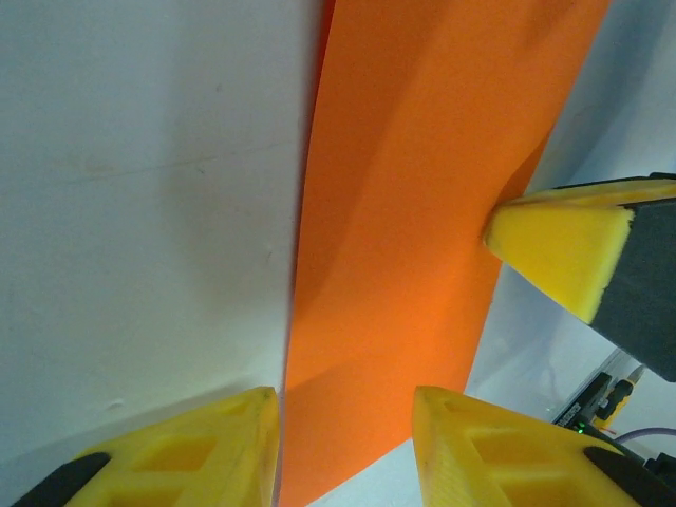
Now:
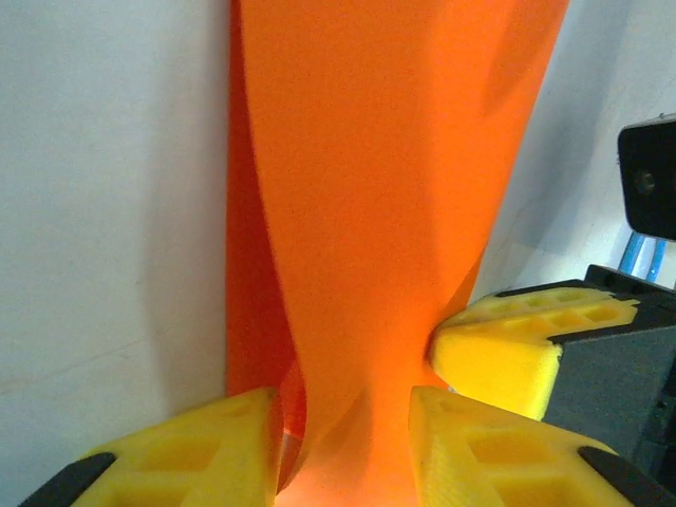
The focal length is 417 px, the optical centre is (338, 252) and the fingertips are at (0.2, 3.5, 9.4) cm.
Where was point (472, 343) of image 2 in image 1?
[534, 216]
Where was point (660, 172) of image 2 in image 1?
out of view
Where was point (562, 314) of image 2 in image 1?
[629, 193]
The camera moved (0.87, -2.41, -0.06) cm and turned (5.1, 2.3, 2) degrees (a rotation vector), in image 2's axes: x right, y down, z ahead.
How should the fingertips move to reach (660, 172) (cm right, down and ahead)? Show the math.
In image 1: out of view, so can't triangulate
Depth by eye ≈ 14.5 cm
Right of the camera ≈ 11.4 cm
Down from the camera ≈ -2.8 cm
From the fingertips = (right, down, depth) - fingertips = (11.4, -2.8, 14.5) - (0.2, 3.5, 9.4) = (11.2, -6.3, 5.1) cm
Is that point where the fingertips would close? no
